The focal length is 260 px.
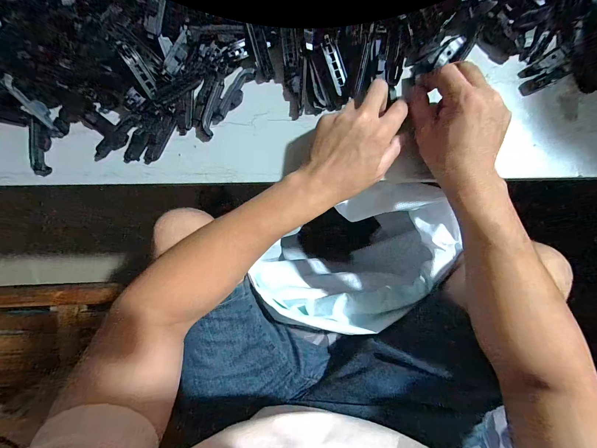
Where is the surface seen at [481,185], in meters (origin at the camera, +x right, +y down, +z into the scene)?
(0.191, -0.040, 0.274)

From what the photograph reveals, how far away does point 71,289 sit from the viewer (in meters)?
0.641

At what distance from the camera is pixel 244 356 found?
38.2 cm

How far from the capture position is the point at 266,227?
0.282 m

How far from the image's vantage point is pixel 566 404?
24.9cm

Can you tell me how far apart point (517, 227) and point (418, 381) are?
0.814 feet

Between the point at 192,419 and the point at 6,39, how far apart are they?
1.654 ft

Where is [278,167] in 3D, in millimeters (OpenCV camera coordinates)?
(-25, -73, 340)

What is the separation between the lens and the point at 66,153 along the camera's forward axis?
34.8 centimetres

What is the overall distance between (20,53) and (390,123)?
0.420 meters

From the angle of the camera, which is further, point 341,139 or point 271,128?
point 271,128

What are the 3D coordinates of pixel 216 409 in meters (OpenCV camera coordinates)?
(-0.117, 0.267, 0.379)

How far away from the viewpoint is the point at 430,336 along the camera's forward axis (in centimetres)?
39.5

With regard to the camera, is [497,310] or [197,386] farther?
[197,386]

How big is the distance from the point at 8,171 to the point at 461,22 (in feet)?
1.981

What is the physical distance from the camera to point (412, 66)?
331 mm

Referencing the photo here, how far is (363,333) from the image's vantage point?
0.445 metres

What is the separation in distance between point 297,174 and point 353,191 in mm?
65

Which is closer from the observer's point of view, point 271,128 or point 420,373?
point 271,128

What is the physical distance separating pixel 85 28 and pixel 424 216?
1.752ft

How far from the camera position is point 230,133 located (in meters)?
0.341
